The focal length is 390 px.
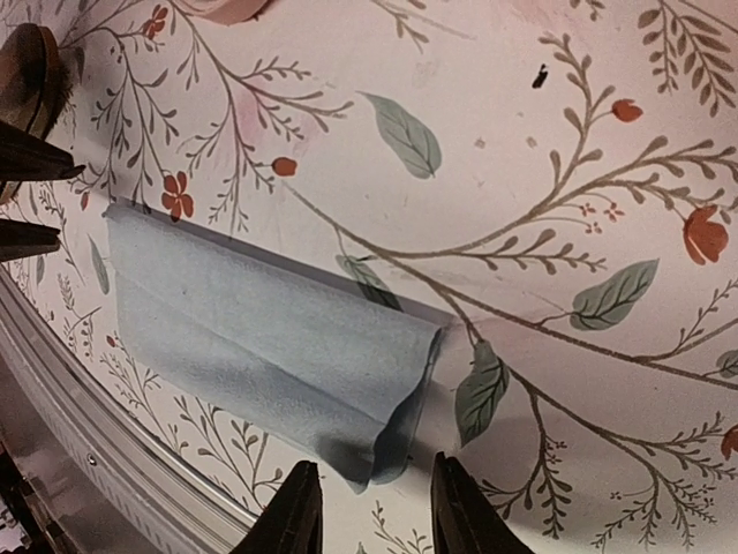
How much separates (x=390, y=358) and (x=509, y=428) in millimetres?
36

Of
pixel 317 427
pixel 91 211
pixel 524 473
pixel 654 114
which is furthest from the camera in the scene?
pixel 91 211

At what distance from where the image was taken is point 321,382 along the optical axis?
4.35 inches

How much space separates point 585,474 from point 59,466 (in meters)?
0.446

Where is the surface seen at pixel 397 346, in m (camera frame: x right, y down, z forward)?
(0.007, 0.018, 0.098)

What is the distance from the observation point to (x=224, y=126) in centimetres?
11.0

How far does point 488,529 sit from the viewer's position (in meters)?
0.060

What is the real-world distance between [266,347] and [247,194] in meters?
0.047

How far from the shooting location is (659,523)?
0.077m

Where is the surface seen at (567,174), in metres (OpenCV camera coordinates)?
(0.042, -0.021, 0.075)

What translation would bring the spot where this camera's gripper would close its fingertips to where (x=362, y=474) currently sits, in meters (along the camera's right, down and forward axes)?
(-0.004, 0.008, 0.014)

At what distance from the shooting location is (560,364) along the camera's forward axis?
3.29 inches

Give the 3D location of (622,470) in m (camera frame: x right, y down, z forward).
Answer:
(0.066, 0.051, 0.080)

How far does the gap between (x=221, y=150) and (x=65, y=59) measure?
0.154 metres

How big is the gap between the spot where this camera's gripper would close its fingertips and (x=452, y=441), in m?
0.023

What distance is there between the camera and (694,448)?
7.1 cm

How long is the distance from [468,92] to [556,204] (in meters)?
0.032

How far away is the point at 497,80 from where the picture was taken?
3.04 inches

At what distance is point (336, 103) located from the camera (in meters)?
0.094

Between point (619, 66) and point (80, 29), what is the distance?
0.238m

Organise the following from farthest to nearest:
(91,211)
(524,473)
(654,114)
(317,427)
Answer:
(91,211) > (317,427) > (524,473) > (654,114)

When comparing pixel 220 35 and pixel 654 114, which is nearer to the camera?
pixel 654 114

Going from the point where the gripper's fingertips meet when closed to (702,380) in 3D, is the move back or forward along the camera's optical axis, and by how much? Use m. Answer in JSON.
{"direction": "back", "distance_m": 0.025}

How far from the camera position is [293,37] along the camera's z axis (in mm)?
95

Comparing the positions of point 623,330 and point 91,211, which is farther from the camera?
point 91,211

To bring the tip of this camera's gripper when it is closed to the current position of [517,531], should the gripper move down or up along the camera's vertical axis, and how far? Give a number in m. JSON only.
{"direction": "down", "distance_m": 0.025}
